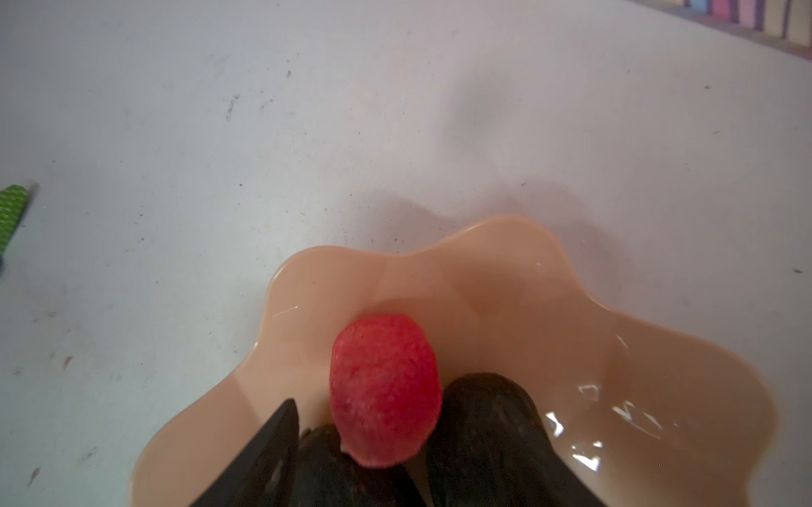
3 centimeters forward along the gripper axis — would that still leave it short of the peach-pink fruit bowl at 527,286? Yes
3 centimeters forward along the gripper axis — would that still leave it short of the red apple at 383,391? No
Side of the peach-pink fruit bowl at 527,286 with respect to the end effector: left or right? The answer is right.
